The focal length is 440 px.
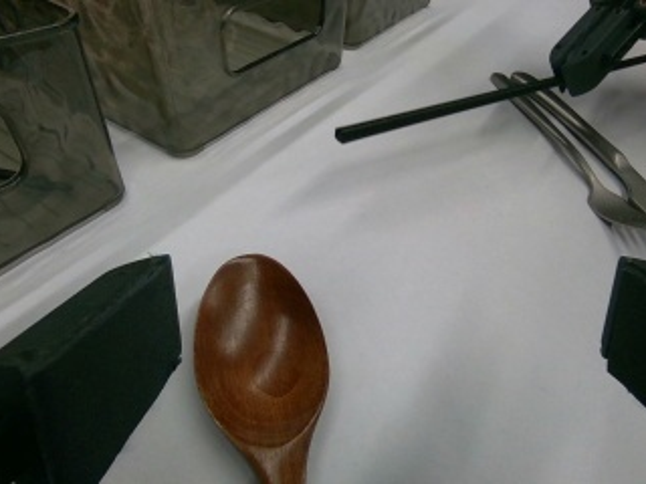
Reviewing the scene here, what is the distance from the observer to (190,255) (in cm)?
18.5

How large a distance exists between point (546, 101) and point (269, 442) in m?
0.276

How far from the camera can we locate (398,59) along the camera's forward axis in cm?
32.3

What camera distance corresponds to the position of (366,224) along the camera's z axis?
203 millimetres

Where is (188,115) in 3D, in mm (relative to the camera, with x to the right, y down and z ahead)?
(-64, -60, 214)

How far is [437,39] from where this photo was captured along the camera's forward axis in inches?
13.97

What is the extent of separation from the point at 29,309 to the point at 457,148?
0.714ft

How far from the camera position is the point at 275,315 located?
5.94 inches

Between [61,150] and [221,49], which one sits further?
[221,49]

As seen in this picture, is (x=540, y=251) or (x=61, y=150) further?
(x=540, y=251)

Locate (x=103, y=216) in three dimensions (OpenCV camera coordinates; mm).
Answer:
(-95, -11, 197)

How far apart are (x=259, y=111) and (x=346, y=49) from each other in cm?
11.1

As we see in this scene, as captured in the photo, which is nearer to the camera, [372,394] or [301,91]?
[372,394]

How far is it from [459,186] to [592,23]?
111mm

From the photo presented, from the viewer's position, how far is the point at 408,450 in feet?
0.446

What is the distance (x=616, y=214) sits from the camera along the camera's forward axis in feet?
0.700

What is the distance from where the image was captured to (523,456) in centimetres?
13.6

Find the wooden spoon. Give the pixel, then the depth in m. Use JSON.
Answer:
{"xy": [261, 357], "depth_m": 0.143}
